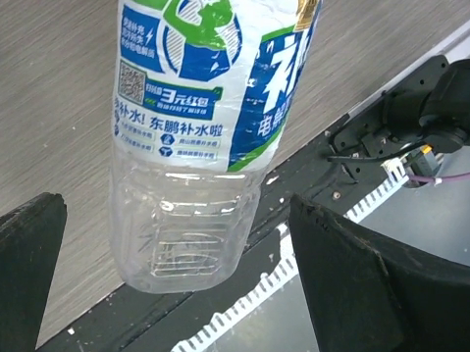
[request] How far does the blue label at x=279, y=64 sit from the gripper fingertips (centimeters)?
[reply] about 6.5 centimeters
[request] left or right of the gripper, the bottle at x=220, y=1?
[reply] right
[request] What's the approach distance from the fingertips to the bottle (centimeters)?
[reply] about 1.4 centimeters
